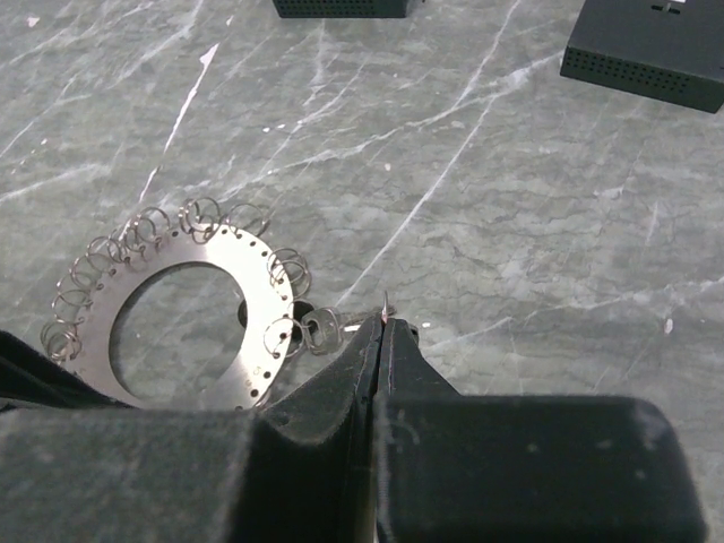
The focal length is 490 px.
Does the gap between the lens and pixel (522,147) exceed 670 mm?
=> no
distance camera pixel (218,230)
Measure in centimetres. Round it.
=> roughly 32 cm
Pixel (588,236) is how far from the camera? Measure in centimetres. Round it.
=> roughly 27 cm
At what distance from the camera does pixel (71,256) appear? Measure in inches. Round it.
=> roughly 13 in
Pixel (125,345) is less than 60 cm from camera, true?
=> yes
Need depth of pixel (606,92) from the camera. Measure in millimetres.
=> roughly 305 mm
